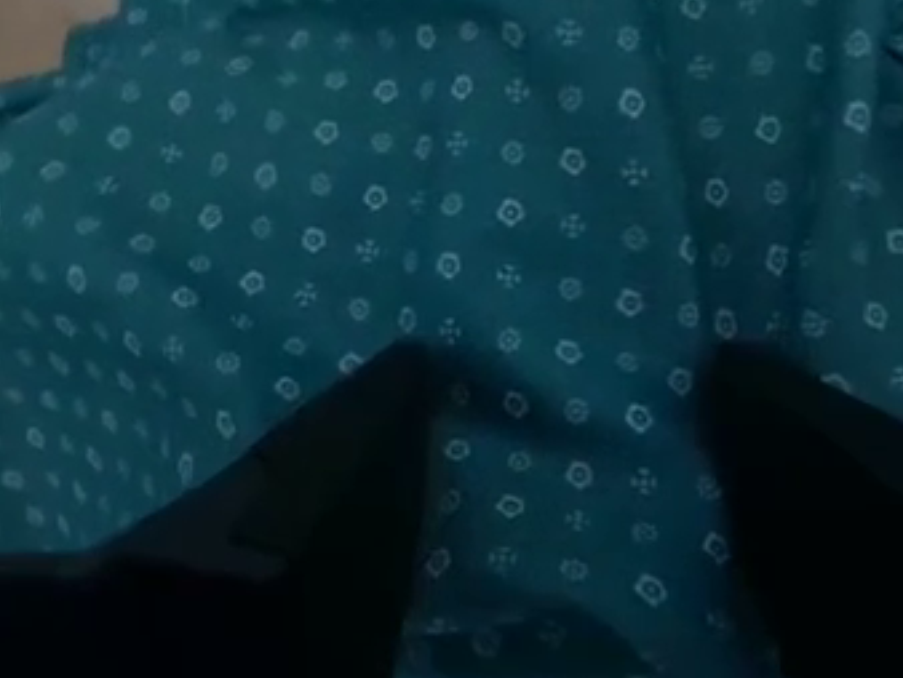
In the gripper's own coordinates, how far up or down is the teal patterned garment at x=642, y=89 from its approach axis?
3.3 centimetres up.
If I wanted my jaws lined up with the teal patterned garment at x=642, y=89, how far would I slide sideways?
0.9 centimetres to the right.
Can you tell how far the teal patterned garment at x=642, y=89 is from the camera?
11.2 centimetres.
